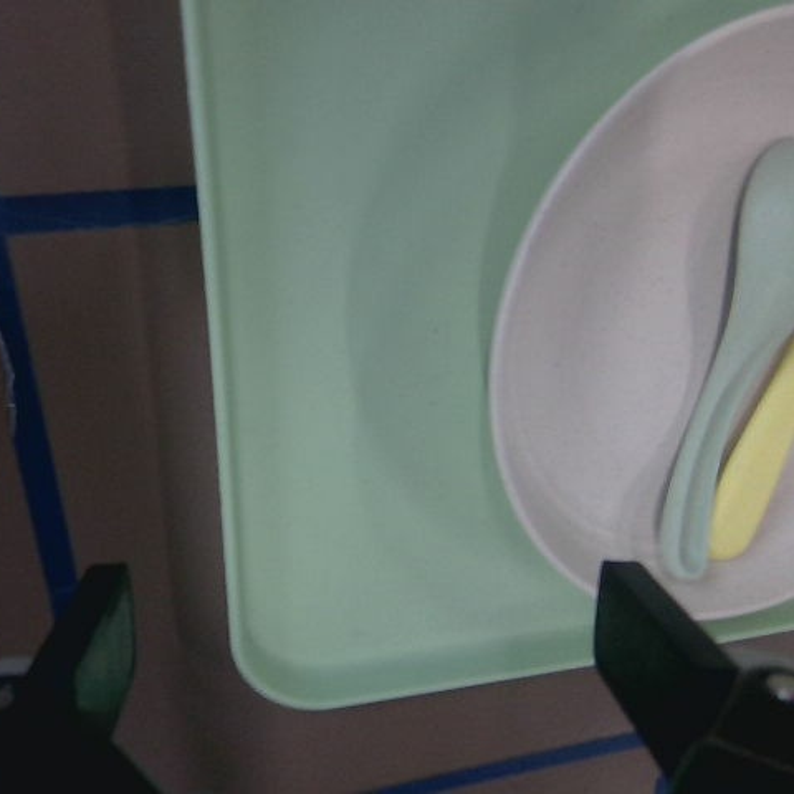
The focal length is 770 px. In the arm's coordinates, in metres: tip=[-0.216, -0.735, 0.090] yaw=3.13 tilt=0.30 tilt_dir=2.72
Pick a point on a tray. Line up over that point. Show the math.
Tray: at (382, 141)
Going straight down, the gripper lands at: (280, 447)
Error right in the picture ≈ 0.030 m
Error up in the picture ≈ 0.085 m
Picture right, in the arm's axes = (cos(yaw), sin(yaw)) = (cos(3.13), sin(3.13)) = (-1.000, 0.012)
Picture up, in the arm's axes = (-sin(yaw), cos(yaw)) = (-0.012, -1.000)
Move = error right × picture right + error up × picture up = 0.030 × (-1.000, 0.012) + 0.085 × (-0.012, -1.000) = (-0.031, -0.085) m
Goal = tip + move = (-0.216, -0.735) + (-0.031, -0.085) = (-0.247, -0.820) m
Length of the move = √((-0.031)² + (-0.085)²) = 0.090 m
Lined up before moving (within 0.02 m)? 0.090 ≥ 0.02, so no
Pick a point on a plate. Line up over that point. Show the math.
Plate: at (611, 313)
Going straight down, the gripper lands at: (280, 447)
Error right in the picture ≈ 0.110 m
Error up in the picture ≈ 0.031 m
Picture right, in the arm's axes = (cos(yaw), sin(yaw)) = (cos(3.13), sin(3.13)) = (-1.000, 0.012)
Picture up, in the arm's axes = (-sin(yaw), cos(yaw)) = (-0.012, -1.000)
Move = error right × picture right + error up × picture up = 0.110 × (-1.000, 0.012) + 0.031 × (-0.012, -1.000) = (-0.110, -0.030) m
Goal = tip + move = (-0.216, -0.735) + (-0.110, -0.030) = (-0.326, -0.765) m
Length of the move = √((-0.110)² + (-0.030)²) = 0.114 m
Lined up before moving (within 0.02 m)? 0.114 ≥ 0.02, so no
